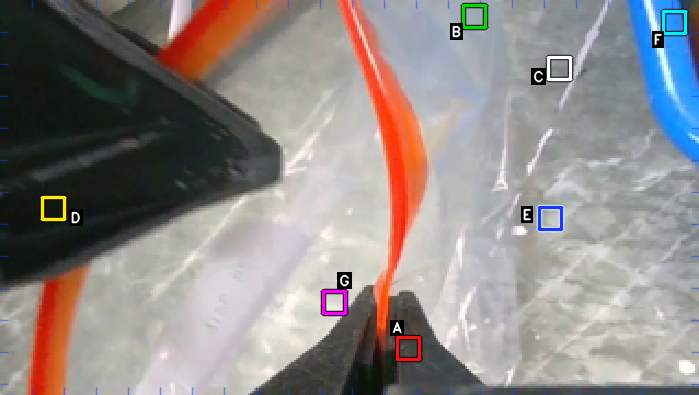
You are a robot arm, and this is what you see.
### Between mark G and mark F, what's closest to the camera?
mark F

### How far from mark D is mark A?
9cm

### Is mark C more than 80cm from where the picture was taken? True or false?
false

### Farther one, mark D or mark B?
mark B

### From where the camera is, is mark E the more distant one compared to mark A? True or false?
true

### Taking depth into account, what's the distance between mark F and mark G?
24cm

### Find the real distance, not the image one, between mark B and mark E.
14cm

